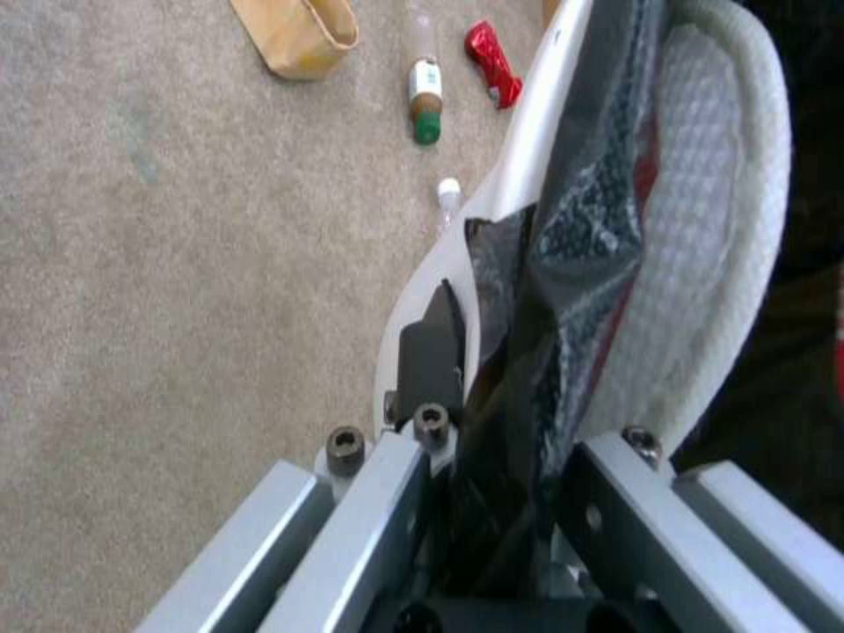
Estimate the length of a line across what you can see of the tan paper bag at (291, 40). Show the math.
Actual size: about 12.6 cm
Endpoints: (252, 40), (357, 40)
Size in the image = 357 - 252 = 105 px
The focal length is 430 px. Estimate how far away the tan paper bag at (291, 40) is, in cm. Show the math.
Distance from the camera = focal length * actual size / size in the image = 430 * 12.6 / 105 = 51.6 cm
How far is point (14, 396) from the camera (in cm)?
31.2
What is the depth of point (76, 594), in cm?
30.6
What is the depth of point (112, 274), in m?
0.369
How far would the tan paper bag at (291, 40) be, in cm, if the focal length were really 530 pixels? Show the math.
Distance from the camera = focal length * actual size / size in the image = 530 * 12.6 / 105 = 63.6 cm
